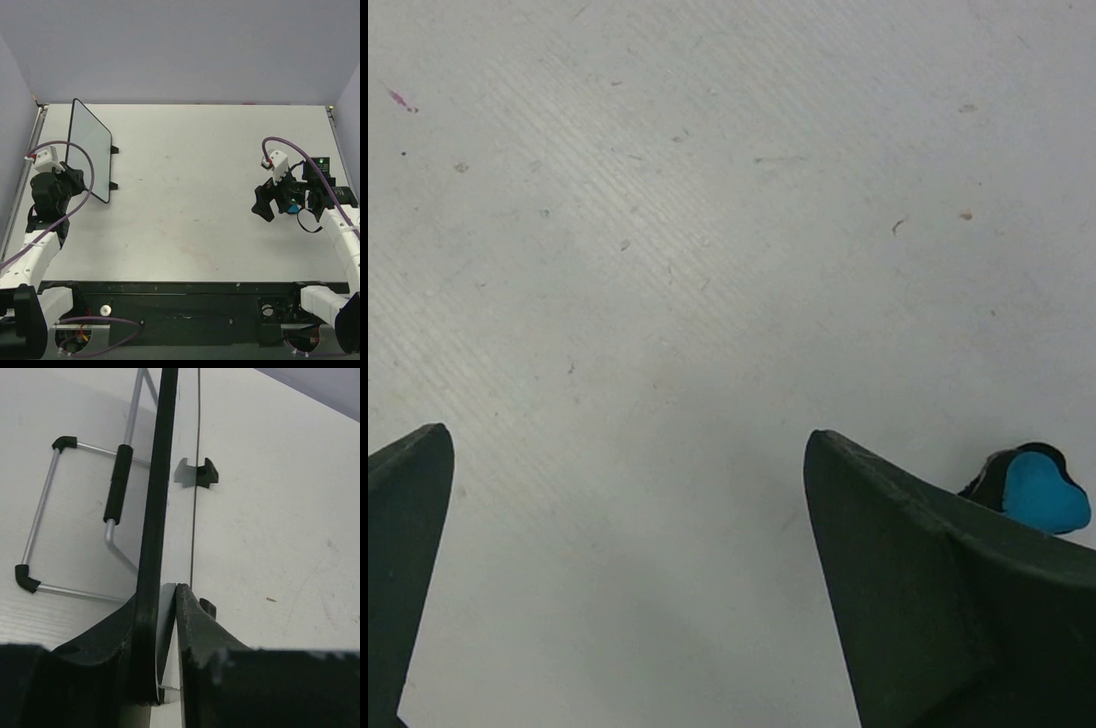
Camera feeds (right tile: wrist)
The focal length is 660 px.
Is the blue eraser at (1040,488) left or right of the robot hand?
right
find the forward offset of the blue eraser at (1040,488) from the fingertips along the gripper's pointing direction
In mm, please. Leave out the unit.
44
